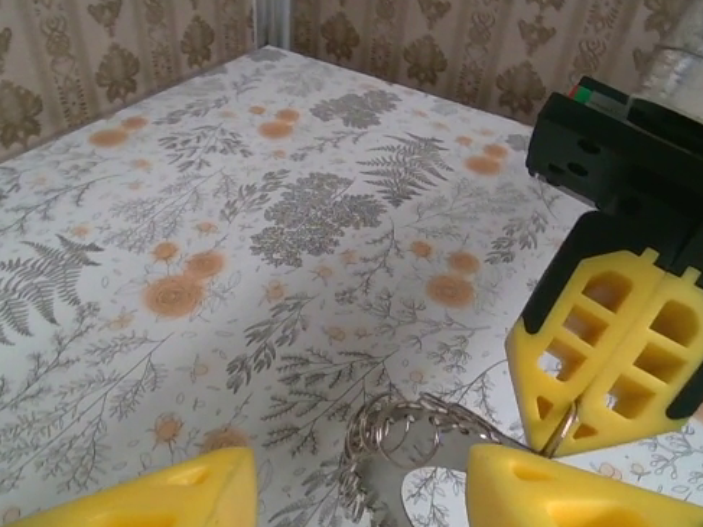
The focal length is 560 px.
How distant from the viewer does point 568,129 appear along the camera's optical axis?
0.15 meters

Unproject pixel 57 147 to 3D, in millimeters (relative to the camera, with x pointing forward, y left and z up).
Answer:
(588, 310, 121)

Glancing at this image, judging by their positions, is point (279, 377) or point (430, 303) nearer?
point (279, 377)

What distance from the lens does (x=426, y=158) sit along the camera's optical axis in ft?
2.06

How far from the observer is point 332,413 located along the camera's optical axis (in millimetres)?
365

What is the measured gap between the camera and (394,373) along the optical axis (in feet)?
1.29

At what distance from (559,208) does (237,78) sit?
1.472 feet

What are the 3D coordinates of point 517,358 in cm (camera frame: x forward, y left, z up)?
(16.1, -4.8, -2.7)

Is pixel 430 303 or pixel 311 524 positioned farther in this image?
pixel 430 303

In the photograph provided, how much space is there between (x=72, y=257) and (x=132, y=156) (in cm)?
16.4

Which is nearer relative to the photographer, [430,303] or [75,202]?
[430,303]

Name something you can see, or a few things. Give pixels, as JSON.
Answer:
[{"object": "keyring", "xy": [383, 426]}]

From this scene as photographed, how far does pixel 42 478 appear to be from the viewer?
31.7 centimetres

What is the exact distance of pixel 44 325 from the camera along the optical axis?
0.40 meters

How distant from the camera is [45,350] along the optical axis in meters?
0.39

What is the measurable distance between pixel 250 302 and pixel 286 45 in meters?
0.60

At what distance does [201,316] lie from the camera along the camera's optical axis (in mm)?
422

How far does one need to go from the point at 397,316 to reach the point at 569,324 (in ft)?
0.92
